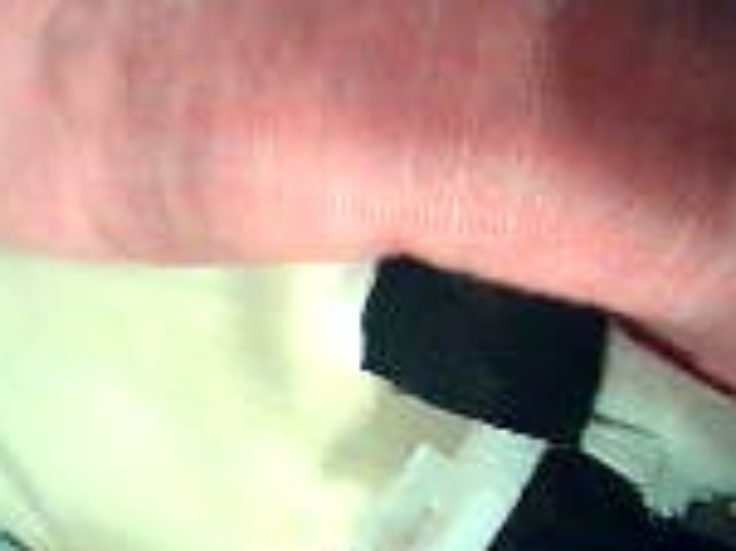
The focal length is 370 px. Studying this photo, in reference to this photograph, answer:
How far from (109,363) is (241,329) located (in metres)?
0.039

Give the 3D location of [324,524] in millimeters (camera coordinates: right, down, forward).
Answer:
(-10, 59, 75)

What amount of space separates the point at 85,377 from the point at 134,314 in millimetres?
32

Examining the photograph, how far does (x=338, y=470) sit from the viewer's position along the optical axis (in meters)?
0.067

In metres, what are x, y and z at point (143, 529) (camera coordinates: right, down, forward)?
(-0.083, 0.090, 0.099)

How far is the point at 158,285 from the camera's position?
0.059m

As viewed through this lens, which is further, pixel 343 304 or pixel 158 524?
pixel 158 524

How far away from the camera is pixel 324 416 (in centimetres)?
6.2

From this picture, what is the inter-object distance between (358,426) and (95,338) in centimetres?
6.1

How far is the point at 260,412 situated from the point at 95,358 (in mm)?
43

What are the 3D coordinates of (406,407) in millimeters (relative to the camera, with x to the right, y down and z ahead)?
(7, 22, 58)

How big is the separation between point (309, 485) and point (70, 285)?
0.221 ft

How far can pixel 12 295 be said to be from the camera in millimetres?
70

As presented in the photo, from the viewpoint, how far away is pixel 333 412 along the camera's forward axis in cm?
6.2

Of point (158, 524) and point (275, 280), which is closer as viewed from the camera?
point (275, 280)

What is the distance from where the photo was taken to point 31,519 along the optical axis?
0.485 feet

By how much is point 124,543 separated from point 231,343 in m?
0.141

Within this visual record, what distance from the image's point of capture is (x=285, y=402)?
0.063m

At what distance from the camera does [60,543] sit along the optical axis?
0.487 ft

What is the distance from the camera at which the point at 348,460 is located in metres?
0.065
